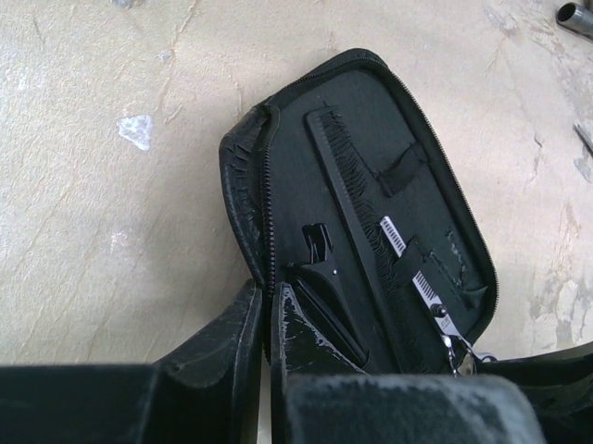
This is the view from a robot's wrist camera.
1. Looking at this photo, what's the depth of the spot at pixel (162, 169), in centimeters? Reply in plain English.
Approximately 19.2 cm.
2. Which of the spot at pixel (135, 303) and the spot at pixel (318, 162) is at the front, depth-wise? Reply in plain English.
The spot at pixel (135, 303) is closer.
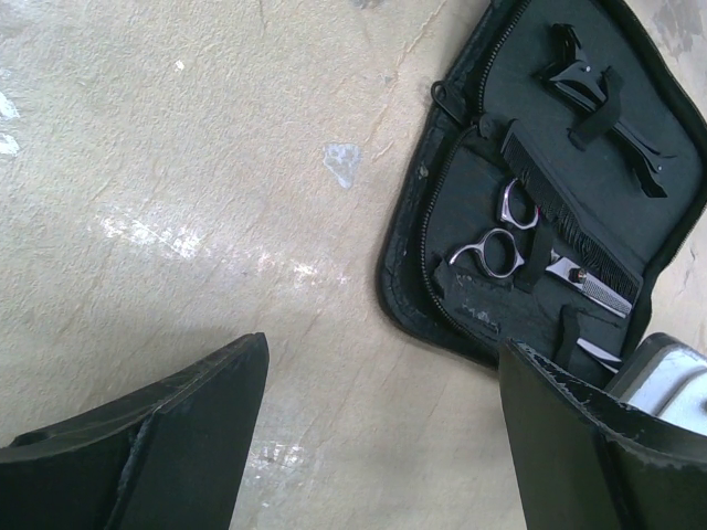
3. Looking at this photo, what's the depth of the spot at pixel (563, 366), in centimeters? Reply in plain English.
Approximately 25.2 cm.
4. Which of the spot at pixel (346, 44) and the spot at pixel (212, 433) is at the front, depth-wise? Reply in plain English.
The spot at pixel (212, 433) is closer.
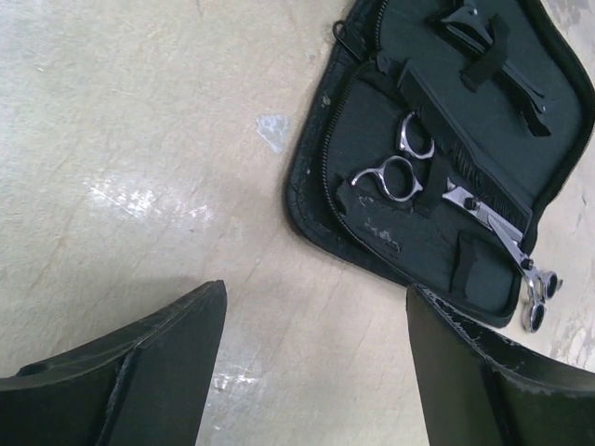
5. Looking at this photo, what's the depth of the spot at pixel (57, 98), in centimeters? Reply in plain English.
Approximately 13.7 cm.
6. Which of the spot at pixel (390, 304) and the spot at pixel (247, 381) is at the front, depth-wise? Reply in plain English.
The spot at pixel (247, 381) is closer.
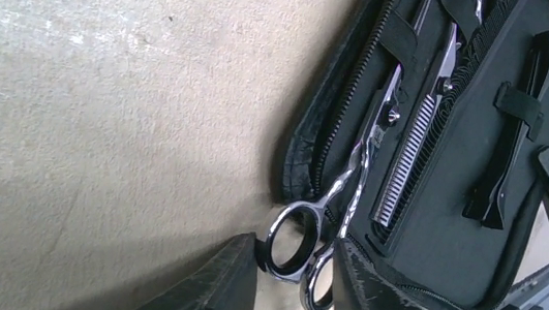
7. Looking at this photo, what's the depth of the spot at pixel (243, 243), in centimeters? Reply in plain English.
Approximately 13.2 cm.
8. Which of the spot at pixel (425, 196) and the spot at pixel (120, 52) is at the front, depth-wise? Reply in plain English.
The spot at pixel (120, 52) is closer.
